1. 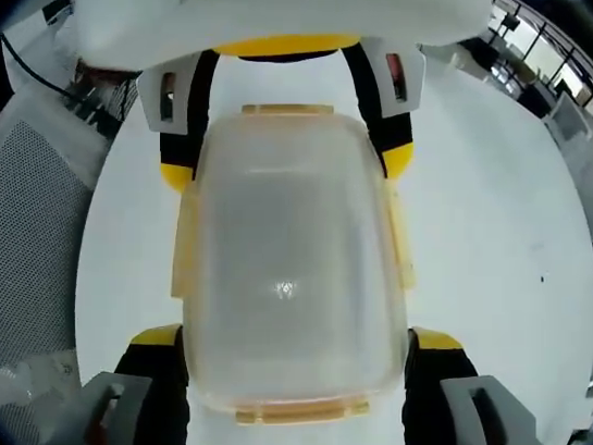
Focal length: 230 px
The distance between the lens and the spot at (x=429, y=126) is 25.4 cm.
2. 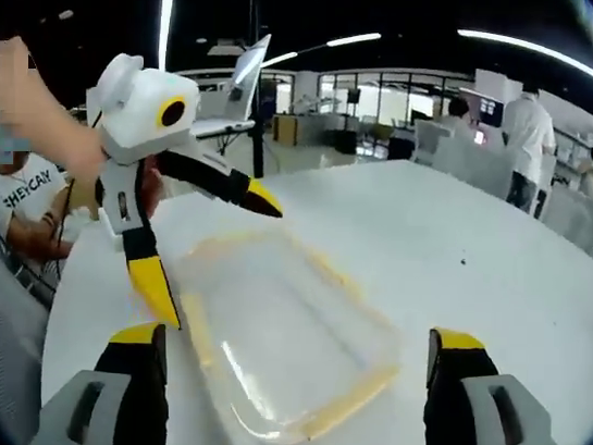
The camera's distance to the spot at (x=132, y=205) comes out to 12.8 cm.
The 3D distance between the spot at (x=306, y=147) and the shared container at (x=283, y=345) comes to 448.0 cm.
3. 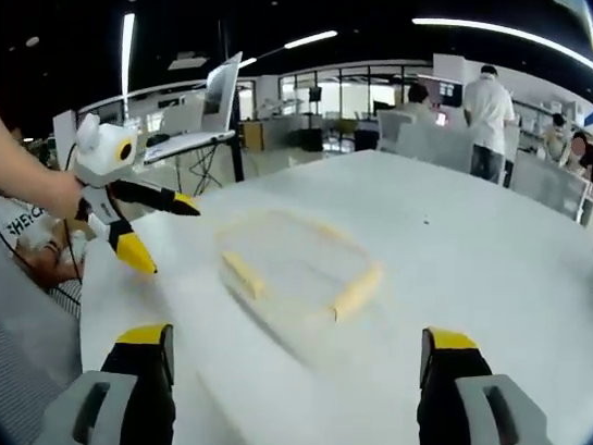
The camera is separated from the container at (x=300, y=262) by 32.6 cm.
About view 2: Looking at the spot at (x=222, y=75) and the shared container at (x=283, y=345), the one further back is the spot at (x=222, y=75).
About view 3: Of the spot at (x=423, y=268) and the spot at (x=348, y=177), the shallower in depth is the spot at (x=423, y=268).
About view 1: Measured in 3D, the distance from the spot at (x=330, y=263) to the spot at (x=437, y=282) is 13.3 cm.
